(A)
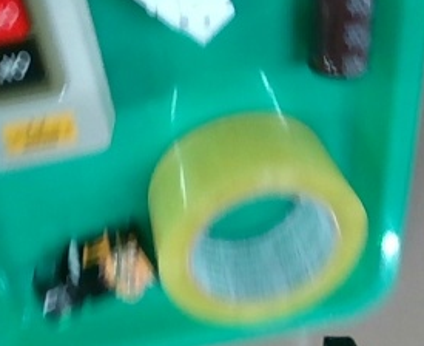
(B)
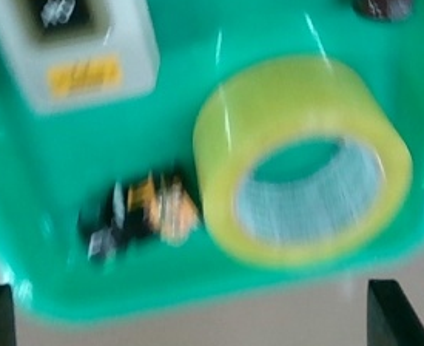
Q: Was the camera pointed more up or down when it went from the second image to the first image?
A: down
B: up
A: B
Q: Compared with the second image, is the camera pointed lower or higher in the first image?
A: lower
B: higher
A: B
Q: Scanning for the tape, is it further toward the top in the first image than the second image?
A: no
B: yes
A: A
